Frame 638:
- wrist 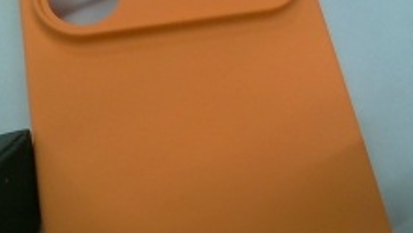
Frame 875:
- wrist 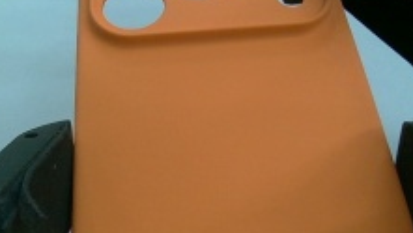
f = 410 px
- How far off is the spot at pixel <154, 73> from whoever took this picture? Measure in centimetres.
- 9.2 centimetres.
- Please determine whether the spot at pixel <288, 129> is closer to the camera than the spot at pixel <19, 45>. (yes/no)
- Yes.
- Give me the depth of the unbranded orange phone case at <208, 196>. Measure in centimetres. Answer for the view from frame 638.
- 8.8 centimetres.
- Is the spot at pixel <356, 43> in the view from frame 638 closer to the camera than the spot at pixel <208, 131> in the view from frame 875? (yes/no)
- No.
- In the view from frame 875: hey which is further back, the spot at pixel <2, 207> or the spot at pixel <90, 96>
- The spot at pixel <90, 96>.
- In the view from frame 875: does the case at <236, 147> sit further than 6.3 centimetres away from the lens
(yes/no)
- Yes.
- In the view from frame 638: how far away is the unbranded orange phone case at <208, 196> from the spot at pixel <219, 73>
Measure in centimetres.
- 2.9 centimetres.
